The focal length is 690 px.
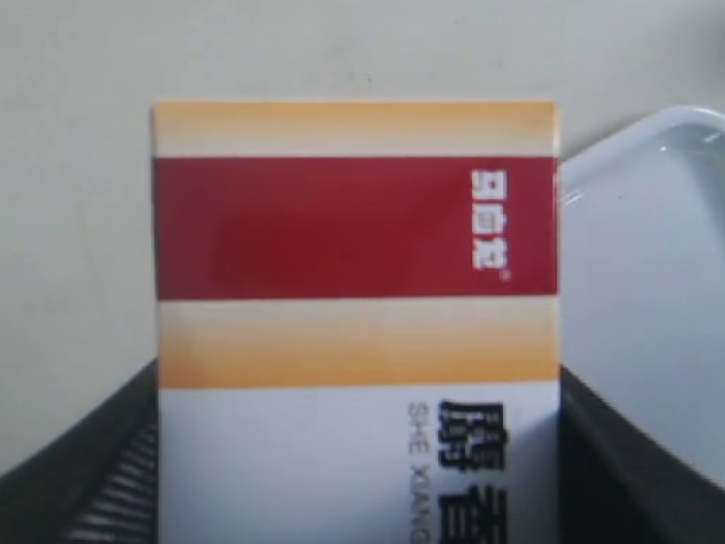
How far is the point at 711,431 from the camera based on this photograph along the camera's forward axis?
277 millimetres

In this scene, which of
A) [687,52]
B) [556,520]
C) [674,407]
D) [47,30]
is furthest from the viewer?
[674,407]

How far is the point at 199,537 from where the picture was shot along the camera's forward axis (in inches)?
3.87

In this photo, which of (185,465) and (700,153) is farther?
(700,153)

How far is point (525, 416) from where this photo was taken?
0.10 metres

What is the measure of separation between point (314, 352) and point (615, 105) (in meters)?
0.20

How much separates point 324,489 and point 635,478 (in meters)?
0.04

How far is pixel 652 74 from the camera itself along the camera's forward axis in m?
0.25

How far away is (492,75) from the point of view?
0.24m

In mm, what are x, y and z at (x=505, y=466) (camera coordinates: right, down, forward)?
(20, 27, 100)

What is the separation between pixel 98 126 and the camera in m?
0.23

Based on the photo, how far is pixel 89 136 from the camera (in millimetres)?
229

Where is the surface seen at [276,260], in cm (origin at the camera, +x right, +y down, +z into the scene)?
(-1.2, -0.2, 9.7)

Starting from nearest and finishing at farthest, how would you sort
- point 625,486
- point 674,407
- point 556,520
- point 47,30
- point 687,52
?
1. point 625,486
2. point 556,520
3. point 47,30
4. point 687,52
5. point 674,407

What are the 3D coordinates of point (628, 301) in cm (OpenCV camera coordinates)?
(10.0, 1.1, 26.4)

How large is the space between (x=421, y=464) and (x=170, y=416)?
0.04 meters

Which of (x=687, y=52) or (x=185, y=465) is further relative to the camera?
(x=687, y=52)

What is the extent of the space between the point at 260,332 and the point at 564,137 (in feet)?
0.61

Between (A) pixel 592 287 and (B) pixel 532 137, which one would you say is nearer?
(B) pixel 532 137

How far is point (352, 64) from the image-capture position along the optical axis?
237 millimetres

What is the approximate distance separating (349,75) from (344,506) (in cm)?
17.1

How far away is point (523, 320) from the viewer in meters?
0.10
